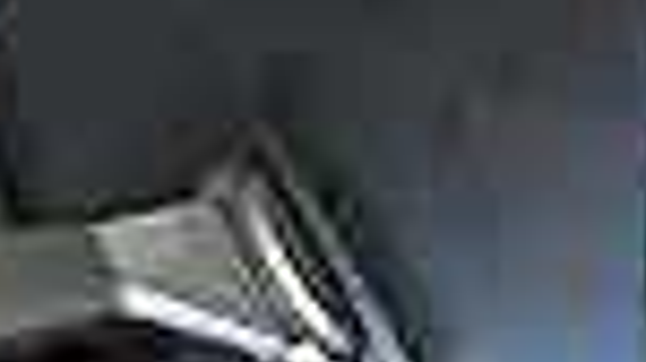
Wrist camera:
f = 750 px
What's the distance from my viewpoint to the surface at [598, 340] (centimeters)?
37.7

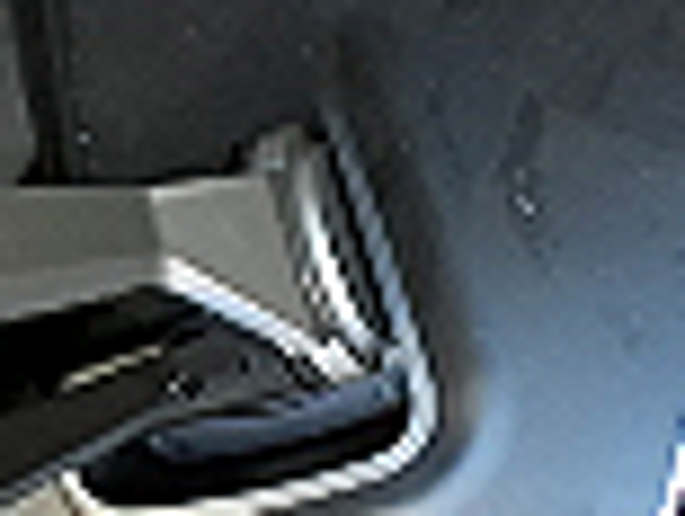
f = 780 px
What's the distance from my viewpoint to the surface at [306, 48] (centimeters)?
45.7

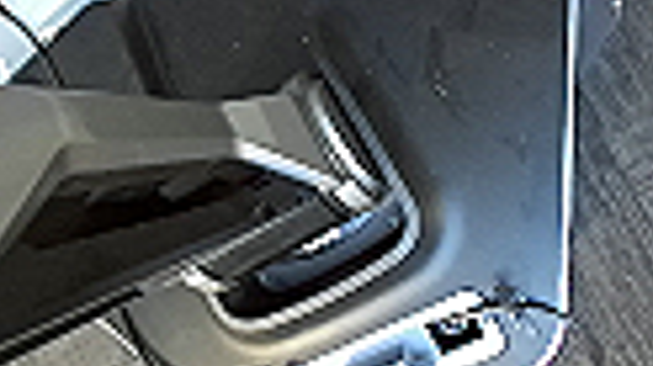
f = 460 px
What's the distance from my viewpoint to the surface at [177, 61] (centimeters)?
53.8

